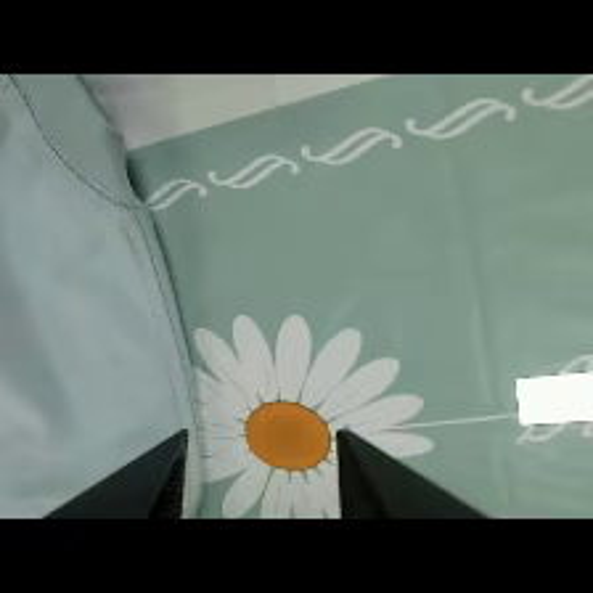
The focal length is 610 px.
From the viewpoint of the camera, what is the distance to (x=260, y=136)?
0.704ft

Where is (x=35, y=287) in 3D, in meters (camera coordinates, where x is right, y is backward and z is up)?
(-0.096, -0.263, 0.019)

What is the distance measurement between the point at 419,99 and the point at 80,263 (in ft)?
0.478

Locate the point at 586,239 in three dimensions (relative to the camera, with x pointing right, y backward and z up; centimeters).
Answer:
(11.1, -20.7, 3.1)

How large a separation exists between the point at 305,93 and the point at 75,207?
0.331 ft

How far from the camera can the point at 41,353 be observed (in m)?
0.280

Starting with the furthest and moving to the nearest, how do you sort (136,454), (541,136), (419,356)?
(136,454) → (419,356) → (541,136)

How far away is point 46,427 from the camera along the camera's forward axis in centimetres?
30.1

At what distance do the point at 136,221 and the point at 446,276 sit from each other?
0.394ft

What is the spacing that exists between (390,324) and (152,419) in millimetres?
119

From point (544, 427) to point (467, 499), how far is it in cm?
4.6

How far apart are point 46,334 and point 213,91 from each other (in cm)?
13.3

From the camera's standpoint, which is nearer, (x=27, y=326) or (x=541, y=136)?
(x=541, y=136)

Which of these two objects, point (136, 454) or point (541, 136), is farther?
point (136, 454)

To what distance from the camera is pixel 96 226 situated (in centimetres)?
24.4

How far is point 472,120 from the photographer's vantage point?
0.199m

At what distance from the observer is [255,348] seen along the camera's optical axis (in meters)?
0.252

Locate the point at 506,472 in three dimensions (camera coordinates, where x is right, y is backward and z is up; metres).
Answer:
(0.103, -0.250, -0.058)

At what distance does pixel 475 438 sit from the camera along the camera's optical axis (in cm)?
24.7

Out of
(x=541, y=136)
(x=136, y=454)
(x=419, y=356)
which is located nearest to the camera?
(x=541, y=136)

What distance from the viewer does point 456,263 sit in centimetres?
21.8

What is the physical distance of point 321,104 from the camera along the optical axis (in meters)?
0.206
